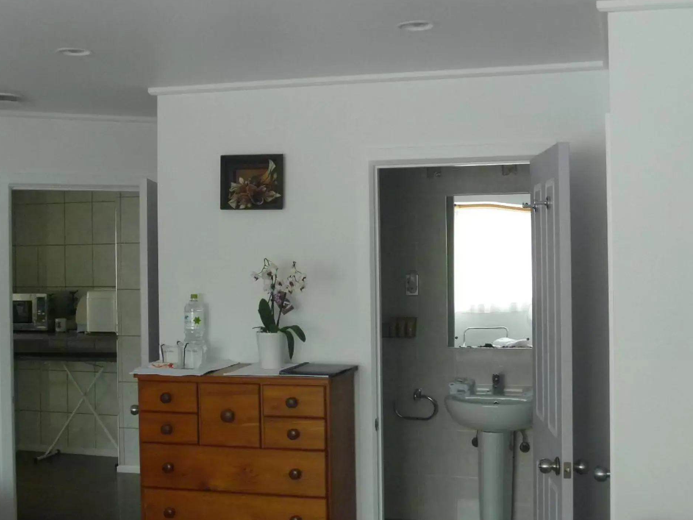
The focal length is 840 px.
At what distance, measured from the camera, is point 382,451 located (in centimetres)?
388

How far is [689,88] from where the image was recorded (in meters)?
2.54

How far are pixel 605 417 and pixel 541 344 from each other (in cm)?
41

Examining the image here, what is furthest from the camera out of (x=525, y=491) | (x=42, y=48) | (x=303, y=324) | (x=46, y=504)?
(x=46, y=504)

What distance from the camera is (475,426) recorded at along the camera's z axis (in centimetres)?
426

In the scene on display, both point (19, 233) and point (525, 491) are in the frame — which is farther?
point (19, 233)

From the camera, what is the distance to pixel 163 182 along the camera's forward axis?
3773mm

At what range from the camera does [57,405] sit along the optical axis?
6.65 meters

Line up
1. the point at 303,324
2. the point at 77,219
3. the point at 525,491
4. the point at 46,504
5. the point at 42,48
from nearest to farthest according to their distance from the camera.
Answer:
the point at 42,48, the point at 303,324, the point at 525,491, the point at 46,504, the point at 77,219

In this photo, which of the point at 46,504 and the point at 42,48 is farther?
the point at 46,504

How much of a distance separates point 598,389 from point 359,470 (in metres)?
1.05

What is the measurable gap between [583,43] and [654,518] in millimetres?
1623

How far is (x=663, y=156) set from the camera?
8.36 feet

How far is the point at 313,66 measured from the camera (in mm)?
3362

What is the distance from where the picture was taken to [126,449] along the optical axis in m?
6.16

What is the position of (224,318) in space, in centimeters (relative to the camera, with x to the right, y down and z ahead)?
(-54, 26, 373)

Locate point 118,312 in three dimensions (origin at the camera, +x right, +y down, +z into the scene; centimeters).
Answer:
(-166, 38, 614)

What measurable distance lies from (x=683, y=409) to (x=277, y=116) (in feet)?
6.69

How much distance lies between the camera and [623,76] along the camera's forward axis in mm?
2581

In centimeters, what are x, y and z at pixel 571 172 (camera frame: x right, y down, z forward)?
(91, -35, 339)

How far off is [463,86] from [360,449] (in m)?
1.59

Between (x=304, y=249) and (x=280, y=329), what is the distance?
365 millimetres

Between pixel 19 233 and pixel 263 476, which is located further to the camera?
pixel 19 233
